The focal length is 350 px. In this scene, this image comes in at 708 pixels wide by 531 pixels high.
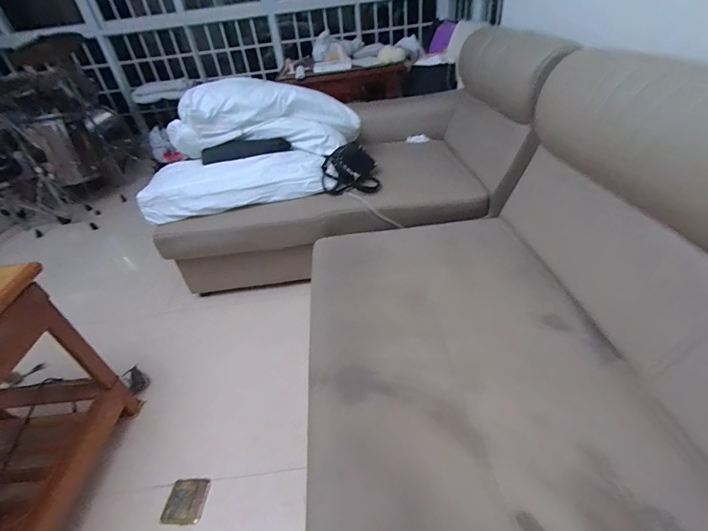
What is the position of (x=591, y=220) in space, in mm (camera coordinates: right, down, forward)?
(638, -121, 948)

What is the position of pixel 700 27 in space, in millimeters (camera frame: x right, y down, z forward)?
(1347, -926, 1372)

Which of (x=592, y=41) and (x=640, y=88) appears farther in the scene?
(x=592, y=41)

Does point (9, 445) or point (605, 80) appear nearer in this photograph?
point (605, 80)

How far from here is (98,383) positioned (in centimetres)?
128.0

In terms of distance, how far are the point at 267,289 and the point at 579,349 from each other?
4.557 ft

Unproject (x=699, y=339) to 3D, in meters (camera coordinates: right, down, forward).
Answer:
(0.687, 0.147, 0.702)

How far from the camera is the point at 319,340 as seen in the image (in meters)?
0.94

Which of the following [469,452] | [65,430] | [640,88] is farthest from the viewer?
[65,430]

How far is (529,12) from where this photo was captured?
6.033ft

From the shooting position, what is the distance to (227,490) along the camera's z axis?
1.10m

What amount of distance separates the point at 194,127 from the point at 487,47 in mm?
1370

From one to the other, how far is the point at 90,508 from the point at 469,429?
109.9 cm

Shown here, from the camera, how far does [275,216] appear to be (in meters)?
1.60

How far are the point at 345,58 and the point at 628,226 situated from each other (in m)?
2.34

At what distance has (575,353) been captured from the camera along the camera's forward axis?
877mm

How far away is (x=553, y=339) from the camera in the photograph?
3.013 feet

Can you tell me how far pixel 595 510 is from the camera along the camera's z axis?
0.60m

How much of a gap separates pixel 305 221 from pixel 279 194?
0.546ft

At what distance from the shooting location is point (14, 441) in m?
1.11

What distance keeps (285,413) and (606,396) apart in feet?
3.50

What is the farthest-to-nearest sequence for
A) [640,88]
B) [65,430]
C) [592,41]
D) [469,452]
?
[592,41] > [65,430] > [640,88] > [469,452]

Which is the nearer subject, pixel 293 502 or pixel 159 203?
pixel 293 502
